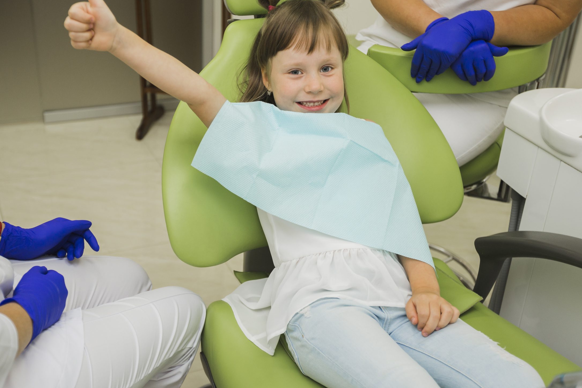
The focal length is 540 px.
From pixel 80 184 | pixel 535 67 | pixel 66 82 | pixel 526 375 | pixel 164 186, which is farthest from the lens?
pixel 66 82

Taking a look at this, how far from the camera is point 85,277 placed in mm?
1035

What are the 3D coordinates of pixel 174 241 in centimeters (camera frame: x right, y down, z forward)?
(-20, 8, 93)

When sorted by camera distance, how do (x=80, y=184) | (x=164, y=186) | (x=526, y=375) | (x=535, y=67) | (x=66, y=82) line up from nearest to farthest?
(x=526, y=375), (x=164, y=186), (x=535, y=67), (x=80, y=184), (x=66, y=82)

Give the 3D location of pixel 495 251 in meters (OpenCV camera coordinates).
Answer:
(0.35, 0.10, 0.93)

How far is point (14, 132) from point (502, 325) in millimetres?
2434

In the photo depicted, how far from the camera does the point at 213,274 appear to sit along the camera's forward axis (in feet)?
5.91

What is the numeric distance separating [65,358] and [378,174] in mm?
599

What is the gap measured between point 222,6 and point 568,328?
2.24m

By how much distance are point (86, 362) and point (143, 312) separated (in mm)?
134

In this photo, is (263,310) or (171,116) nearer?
(263,310)

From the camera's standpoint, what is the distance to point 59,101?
2.76 meters

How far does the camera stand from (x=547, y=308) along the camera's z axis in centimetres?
98

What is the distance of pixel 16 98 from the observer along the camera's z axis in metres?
2.67

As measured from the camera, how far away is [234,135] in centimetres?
93

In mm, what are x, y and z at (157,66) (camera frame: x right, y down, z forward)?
(-217, -207, 881)

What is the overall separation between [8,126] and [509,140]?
2453mm

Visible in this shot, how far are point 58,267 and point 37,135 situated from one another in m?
1.81

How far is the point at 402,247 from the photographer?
97 cm

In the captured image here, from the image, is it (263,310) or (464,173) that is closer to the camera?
(263,310)

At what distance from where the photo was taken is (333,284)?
0.90 meters

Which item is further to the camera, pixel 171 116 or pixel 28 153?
pixel 171 116

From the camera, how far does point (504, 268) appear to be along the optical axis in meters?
1.07
